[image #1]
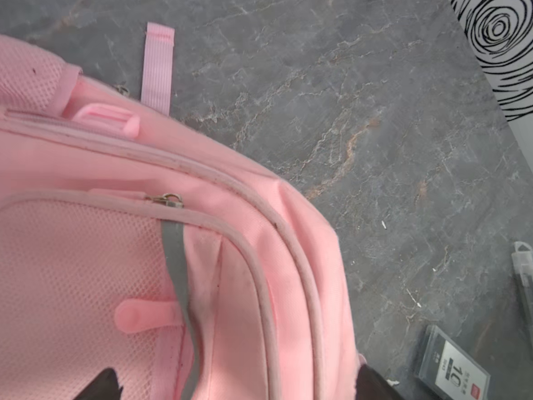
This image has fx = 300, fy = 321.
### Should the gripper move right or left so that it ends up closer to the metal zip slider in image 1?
left

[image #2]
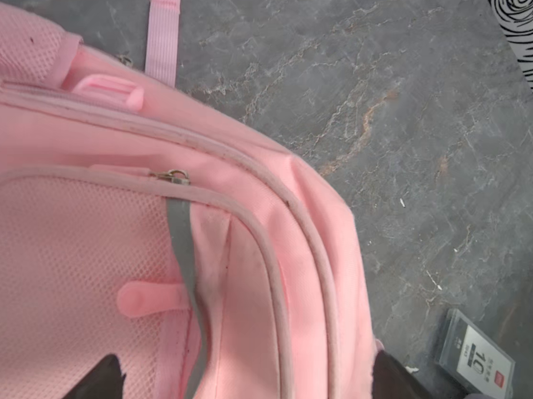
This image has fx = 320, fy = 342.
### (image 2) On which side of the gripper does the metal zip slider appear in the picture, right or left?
left

